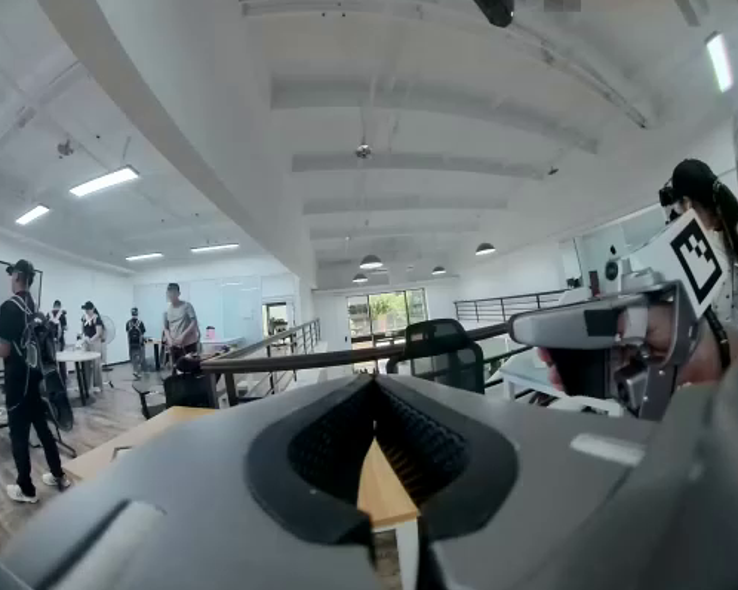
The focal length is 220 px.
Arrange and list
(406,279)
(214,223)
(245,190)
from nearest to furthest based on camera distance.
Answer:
(245,190) < (214,223) < (406,279)

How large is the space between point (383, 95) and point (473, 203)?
4.175 meters

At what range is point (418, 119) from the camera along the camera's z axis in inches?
104.56

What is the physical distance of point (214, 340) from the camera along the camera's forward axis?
5209 mm

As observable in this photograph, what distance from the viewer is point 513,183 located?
179.06 inches

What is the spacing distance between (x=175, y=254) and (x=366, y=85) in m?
6.707

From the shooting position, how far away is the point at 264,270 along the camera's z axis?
5962mm

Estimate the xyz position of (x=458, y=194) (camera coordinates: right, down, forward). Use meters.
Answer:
(2.300, -2.533, 5.113)

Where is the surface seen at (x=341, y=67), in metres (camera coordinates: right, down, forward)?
(-0.321, -2.451, 1.708)

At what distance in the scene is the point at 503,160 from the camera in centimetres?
375.3

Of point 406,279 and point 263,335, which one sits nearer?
point 263,335

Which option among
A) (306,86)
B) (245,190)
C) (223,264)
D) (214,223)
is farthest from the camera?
(223,264)

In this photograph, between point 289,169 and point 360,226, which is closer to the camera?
point 289,169

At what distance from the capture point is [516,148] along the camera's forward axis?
130.58 inches

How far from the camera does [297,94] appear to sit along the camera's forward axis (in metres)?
1.941

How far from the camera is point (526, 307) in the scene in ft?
18.764

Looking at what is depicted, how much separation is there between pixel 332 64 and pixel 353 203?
10.874ft

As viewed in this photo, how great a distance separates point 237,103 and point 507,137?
4162mm

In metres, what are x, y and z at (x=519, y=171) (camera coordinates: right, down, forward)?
(3.442, -2.753, 4.024)

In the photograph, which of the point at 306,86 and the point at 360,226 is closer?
the point at 306,86

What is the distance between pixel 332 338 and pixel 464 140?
6.302 m

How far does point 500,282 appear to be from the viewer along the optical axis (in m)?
6.494

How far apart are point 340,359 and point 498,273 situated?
681.9 centimetres
